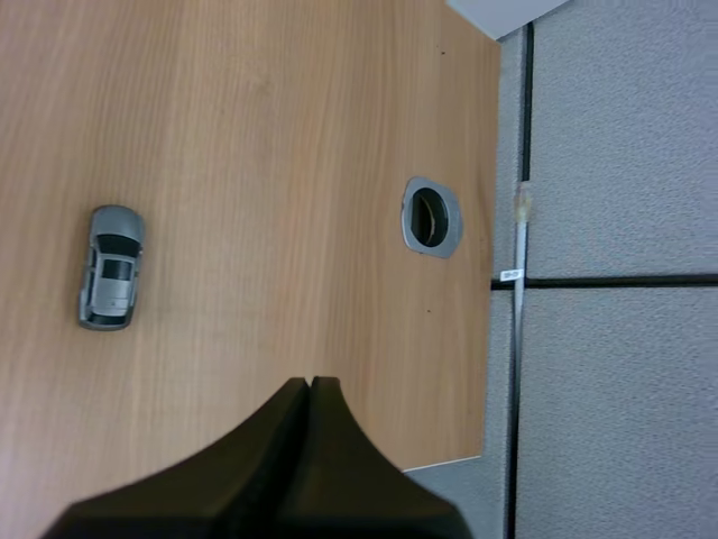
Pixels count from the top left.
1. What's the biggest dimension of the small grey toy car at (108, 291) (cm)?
6.7 centimetres.
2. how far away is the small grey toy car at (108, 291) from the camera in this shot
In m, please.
0.223 metres.
